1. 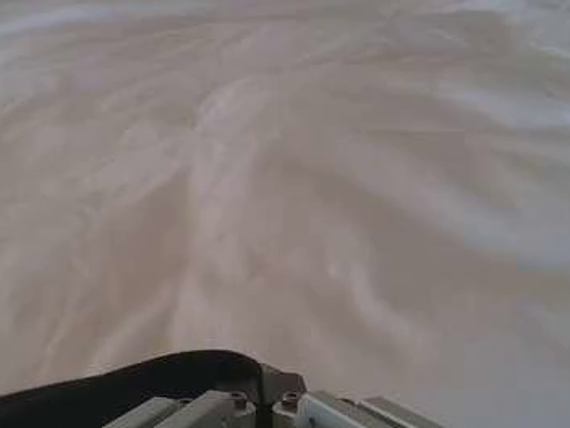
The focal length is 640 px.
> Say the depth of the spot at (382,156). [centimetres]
41.1
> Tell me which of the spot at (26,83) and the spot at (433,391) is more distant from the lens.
spot at (26,83)
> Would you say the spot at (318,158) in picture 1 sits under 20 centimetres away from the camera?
No.
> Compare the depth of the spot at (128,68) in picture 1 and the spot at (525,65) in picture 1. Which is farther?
spot at (128,68) in picture 1
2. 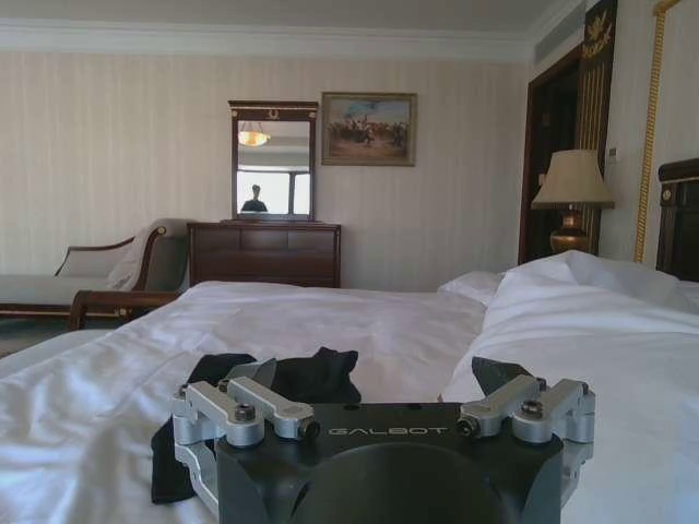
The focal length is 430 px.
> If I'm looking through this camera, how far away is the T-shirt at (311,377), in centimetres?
59.5
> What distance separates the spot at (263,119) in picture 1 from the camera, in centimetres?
47.0
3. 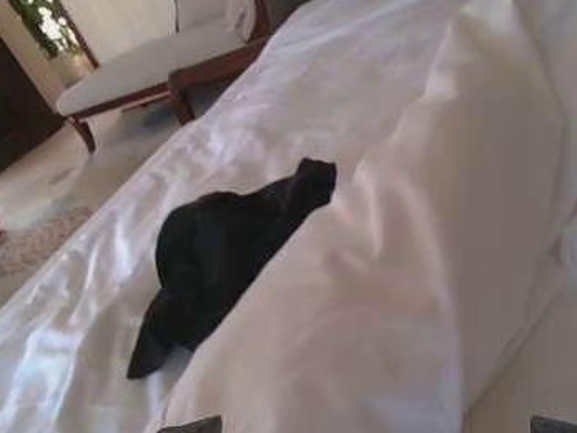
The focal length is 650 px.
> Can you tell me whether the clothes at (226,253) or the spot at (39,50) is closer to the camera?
clothes at (226,253)
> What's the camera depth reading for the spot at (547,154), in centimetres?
40.6
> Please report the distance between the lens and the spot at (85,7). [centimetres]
462.2
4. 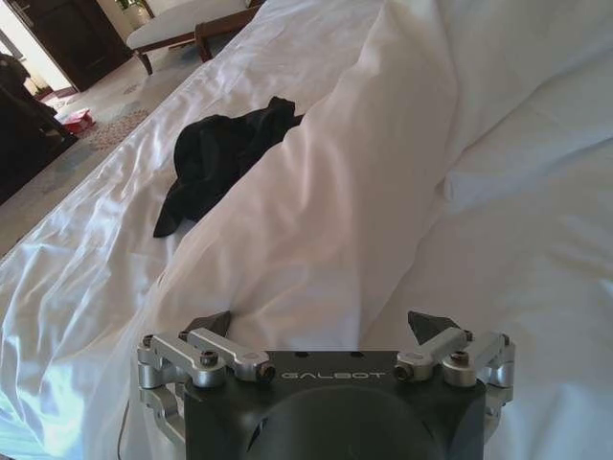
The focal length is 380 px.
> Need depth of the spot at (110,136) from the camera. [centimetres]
299.1
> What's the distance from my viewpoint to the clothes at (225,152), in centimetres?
62.8
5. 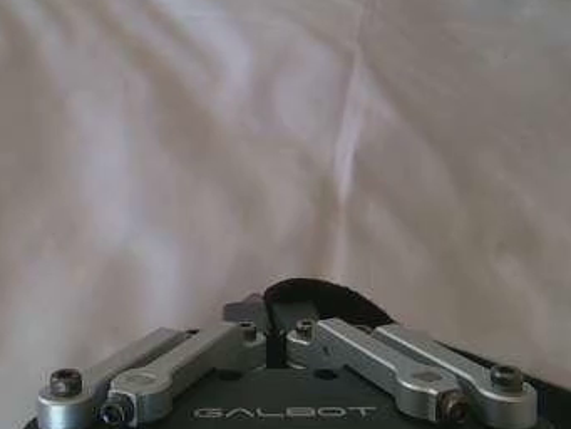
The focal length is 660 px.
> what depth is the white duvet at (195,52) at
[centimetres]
38.5
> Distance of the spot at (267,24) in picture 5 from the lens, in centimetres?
42.7
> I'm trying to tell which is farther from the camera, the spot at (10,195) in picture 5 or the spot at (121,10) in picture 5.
spot at (121,10) in picture 5
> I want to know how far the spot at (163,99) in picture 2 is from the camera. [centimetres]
353.2
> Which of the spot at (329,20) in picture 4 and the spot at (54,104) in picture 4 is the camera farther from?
spot at (54,104) in picture 4
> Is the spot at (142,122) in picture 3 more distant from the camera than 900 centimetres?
No.
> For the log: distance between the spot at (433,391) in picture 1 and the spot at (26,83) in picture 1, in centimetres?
51.7
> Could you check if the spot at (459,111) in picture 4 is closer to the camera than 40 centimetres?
Yes.
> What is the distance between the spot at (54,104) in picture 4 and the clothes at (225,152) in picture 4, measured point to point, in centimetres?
506.2
